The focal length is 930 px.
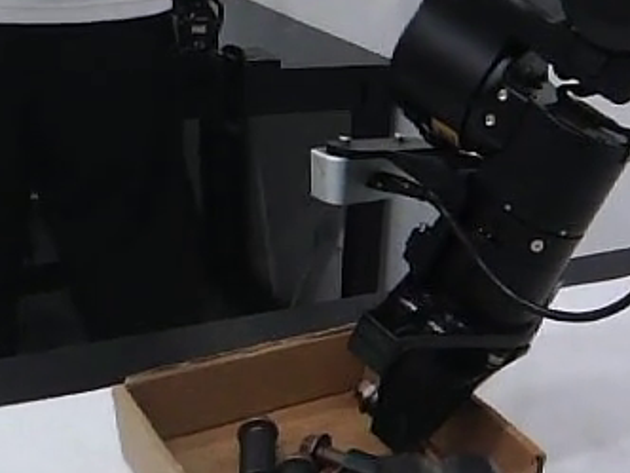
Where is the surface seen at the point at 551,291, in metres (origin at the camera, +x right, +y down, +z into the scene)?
(0.107, 0.025, 0.417)

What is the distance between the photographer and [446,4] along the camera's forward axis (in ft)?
1.307

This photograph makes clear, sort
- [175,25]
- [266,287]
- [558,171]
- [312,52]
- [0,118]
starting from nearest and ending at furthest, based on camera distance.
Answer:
1. [558,171]
2. [0,118]
3. [175,25]
4. [312,52]
5. [266,287]

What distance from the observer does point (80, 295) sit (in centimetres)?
128.3

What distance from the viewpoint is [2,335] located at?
125.0 cm

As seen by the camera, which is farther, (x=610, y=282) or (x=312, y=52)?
(x=312, y=52)

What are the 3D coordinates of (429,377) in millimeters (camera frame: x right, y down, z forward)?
(54, 66, 434)

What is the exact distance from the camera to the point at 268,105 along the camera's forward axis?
1.477m

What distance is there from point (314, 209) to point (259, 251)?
1.251 feet

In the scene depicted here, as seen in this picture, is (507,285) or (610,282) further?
(610,282)

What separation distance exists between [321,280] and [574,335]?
134.1 cm

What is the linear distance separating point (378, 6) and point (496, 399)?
115.9 centimetres

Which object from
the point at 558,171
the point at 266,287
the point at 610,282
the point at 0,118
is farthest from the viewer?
the point at 266,287

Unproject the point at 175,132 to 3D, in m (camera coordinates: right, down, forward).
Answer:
(-0.178, -0.134, 1.250)

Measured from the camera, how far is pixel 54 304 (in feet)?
4.374

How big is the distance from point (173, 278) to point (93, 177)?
0.178 meters

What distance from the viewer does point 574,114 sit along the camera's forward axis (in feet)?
1.266

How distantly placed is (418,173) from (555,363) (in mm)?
231

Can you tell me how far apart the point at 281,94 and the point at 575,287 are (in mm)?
851

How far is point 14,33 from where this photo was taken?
1100mm

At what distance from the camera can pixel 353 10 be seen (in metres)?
1.684

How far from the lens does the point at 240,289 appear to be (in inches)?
93.77

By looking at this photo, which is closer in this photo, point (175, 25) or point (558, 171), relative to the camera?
point (558, 171)
